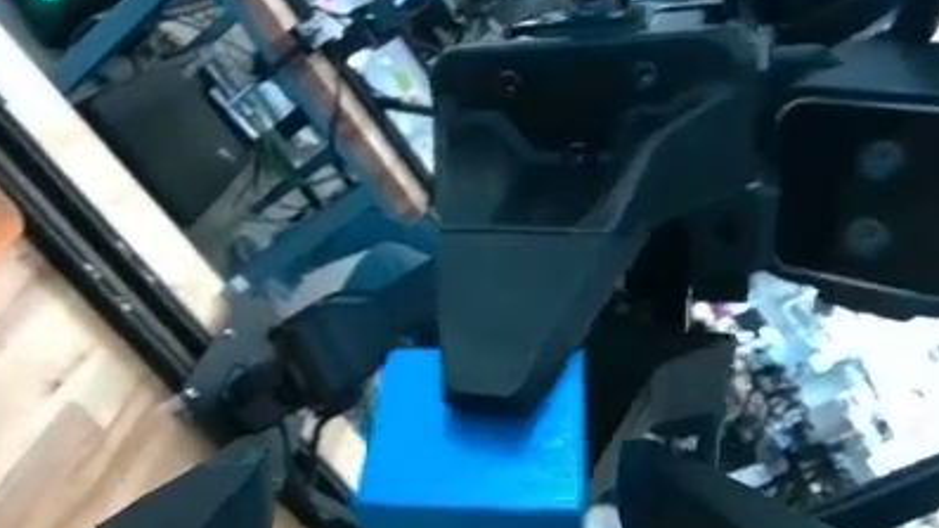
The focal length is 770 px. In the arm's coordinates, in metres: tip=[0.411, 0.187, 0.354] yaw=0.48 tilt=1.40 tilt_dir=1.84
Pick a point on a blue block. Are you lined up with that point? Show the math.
Blue block: at (474, 479)
Going straight down, the gripper lands at: (461, 477)
Error right in the image ≈ -0.002 m
Error up in the image ≈ -0.004 m
Image right, in the arm's axes = (cos(yaw), sin(yaw)) = (cos(0.48), sin(0.48)) = (0.887, 0.462)
Image up, in the arm's axes = (-sin(yaw), cos(yaw)) = (-0.462, 0.887)
Move = error right × image right + error up × image up = -0.002 × (0.887, 0.462) + (-0.004) × (-0.462, 0.887) = (0.000, -0.004) m
New position = tip + move = (0.411, 0.187) + (0.000, -0.004) = (0.411, 0.183) m
Distance to move = √(0.000² + (-0.004)²) = 0.004 m
Lined up (within 0.02 m)? 0.004 < 0.02, so yes
